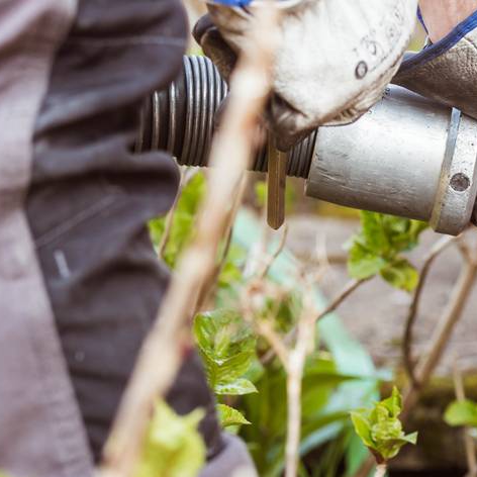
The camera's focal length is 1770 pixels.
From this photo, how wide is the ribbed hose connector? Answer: 2.2 inches.
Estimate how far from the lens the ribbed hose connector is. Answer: 39.6 inches.
